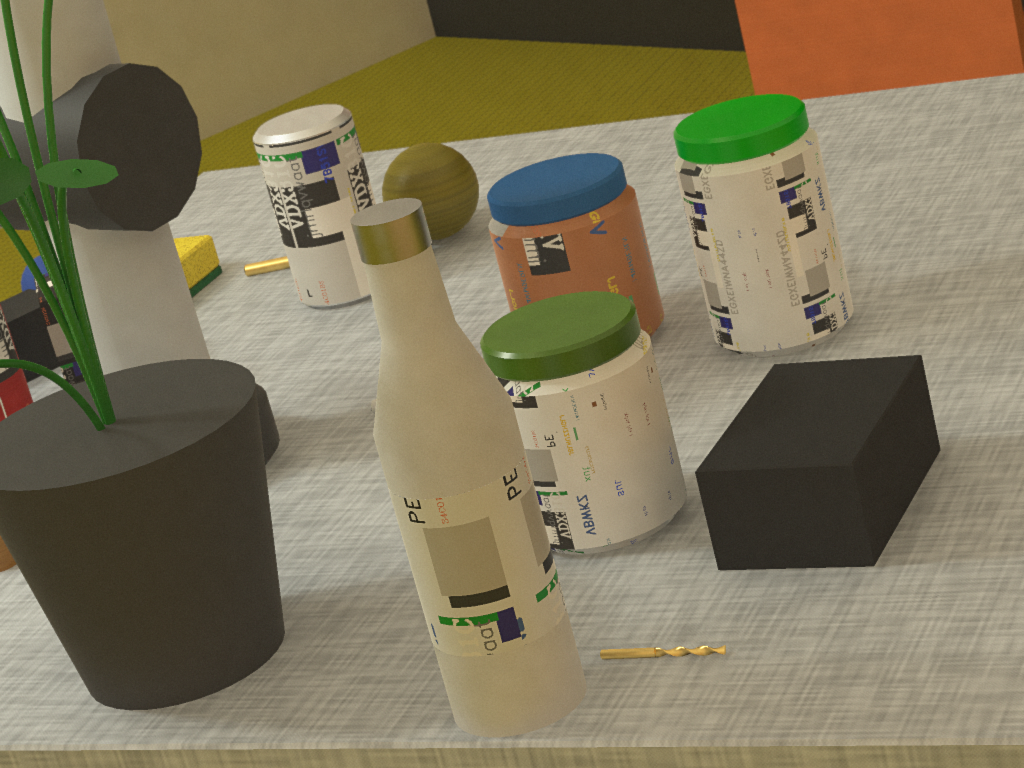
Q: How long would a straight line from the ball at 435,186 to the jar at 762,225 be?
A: About 39 cm.
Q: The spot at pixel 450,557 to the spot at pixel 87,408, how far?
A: About 22 cm.
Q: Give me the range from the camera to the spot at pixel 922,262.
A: Looks like 150 cm.
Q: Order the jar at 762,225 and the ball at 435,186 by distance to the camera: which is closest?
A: It's the jar.
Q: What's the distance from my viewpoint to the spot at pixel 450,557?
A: Approximately 107 cm.
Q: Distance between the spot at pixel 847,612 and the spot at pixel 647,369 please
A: It's about 17 cm.
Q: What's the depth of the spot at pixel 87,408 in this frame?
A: Estimated at 119 cm.
